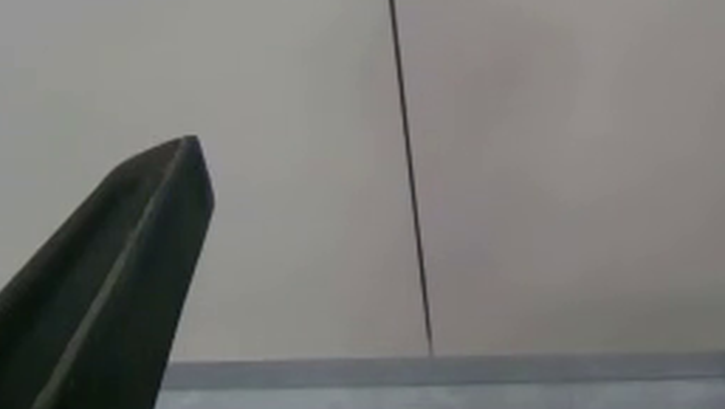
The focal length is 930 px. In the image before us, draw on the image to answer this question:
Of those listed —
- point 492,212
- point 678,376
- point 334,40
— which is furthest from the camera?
point 678,376

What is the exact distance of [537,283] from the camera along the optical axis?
674 millimetres

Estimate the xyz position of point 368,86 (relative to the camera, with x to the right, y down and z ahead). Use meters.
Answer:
(0.005, -0.072, 0.563)

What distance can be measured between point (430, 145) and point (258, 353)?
0.26 metres

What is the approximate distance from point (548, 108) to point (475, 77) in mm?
51

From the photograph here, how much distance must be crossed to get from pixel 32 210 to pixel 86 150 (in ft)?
0.25

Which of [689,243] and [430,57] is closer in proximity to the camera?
[430,57]

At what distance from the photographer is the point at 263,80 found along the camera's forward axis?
568mm

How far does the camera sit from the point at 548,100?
55.8 cm

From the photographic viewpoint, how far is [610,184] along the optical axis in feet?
1.97

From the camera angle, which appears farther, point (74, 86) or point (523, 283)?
point (523, 283)

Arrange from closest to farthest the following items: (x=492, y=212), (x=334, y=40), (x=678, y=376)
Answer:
(x=334, y=40)
(x=492, y=212)
(x=678, y=376)

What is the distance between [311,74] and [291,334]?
0.25 m

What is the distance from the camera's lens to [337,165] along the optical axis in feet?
2.00

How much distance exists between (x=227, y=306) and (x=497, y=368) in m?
0.26

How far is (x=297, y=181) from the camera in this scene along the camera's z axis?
0.62m

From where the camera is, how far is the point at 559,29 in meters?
0.52

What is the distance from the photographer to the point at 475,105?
565mm

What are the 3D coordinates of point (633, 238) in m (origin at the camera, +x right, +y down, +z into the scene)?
(0.191, 0.024, 0.633)

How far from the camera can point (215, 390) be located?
34.54 inches

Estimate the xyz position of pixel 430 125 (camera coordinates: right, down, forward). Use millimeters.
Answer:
(43, -50, 580)

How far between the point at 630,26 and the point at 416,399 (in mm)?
444
